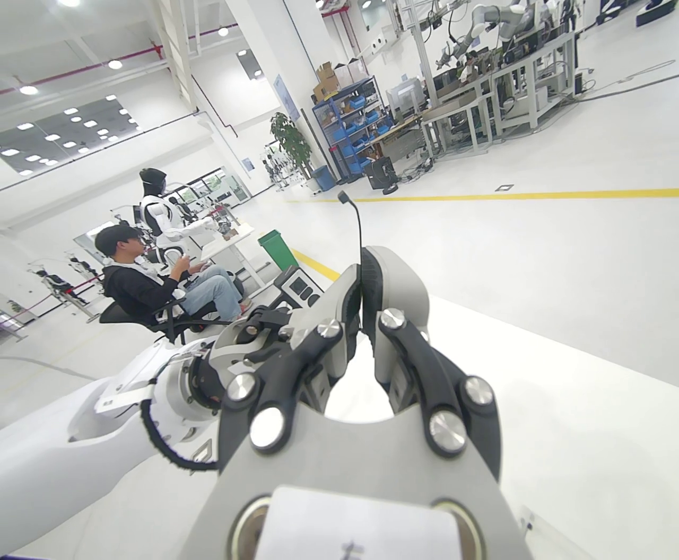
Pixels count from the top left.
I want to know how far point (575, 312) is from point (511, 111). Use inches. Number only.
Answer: 124.7
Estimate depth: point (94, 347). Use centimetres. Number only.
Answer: 322.0
